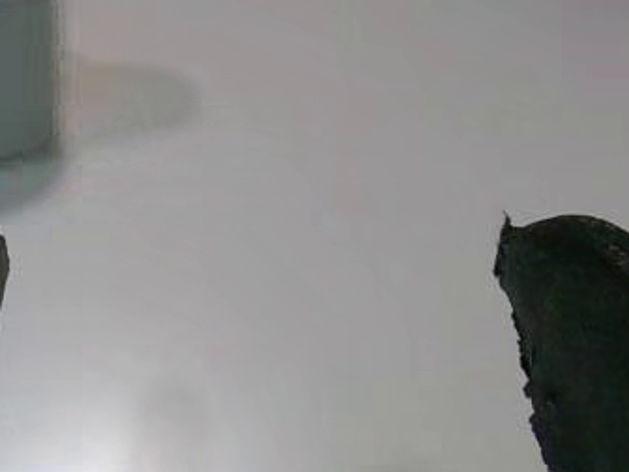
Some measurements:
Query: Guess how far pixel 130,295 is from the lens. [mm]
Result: 252 mm.
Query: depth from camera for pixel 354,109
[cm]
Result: About 38.6 cm.
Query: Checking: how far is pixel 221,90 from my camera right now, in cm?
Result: Pixel 221,90 sits about 38.4 cm away.
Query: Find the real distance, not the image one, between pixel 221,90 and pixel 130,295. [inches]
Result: 6.4 in
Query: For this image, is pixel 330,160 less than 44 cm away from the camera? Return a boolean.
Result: true
